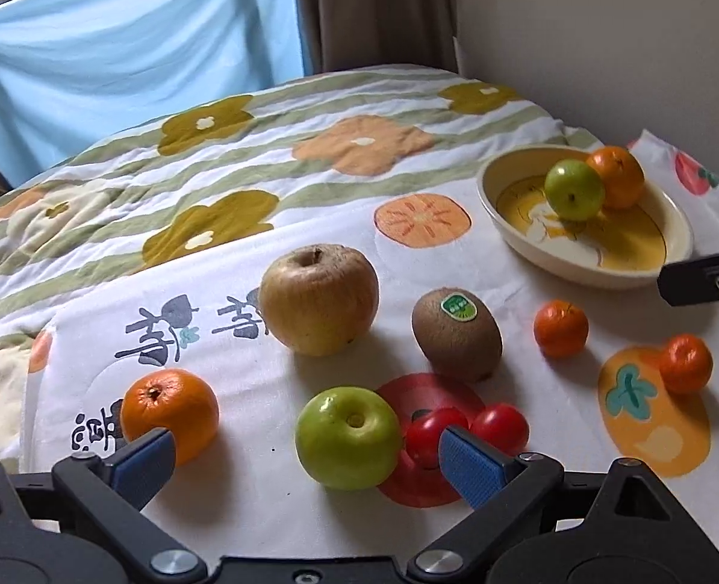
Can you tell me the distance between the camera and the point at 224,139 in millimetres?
1013

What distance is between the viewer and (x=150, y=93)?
1.333m

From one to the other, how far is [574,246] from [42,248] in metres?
0.948

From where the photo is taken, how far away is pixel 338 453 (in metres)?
0.192

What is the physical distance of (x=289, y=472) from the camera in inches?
8.99

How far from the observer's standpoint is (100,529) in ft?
0.200

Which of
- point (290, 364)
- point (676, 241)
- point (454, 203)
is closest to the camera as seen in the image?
point (290, 364)

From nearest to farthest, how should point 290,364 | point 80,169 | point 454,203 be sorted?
point 290,364, point 454,203, point 80,169

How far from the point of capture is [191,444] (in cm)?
22.1

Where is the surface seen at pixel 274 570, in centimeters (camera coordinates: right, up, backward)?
(-1.2, -4.2, -5.7)

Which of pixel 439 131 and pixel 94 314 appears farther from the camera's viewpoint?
pixel 439 131

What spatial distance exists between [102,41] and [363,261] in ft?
4.820

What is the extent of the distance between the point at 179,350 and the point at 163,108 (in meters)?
1.398

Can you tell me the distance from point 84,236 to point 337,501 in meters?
0.830

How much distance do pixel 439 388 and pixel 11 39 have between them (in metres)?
1.652

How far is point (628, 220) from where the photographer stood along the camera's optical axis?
14.31 inches

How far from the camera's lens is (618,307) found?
29.8 cm

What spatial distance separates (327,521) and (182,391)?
104mm

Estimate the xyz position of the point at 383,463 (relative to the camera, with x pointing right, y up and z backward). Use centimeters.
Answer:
(1.3, -7.9, -19.8)

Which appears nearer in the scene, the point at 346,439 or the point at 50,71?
the point at 346,439

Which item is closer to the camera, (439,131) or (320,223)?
(320,223)

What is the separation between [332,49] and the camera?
137.0cm

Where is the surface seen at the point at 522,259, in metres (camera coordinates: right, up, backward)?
(0.130, 0.028, -0.341)
